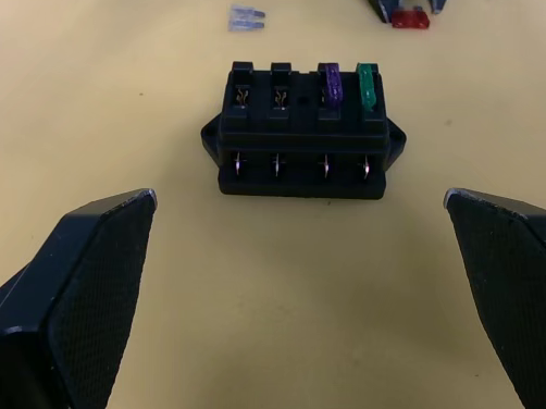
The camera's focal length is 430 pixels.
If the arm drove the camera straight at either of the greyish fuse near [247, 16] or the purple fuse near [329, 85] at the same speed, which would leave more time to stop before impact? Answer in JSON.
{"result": "the greyish fuse"}

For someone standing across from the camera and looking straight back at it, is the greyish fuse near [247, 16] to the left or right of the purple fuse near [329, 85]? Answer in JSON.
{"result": "right"}

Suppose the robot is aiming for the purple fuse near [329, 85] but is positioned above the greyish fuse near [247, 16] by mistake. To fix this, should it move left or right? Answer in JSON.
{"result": "right"}

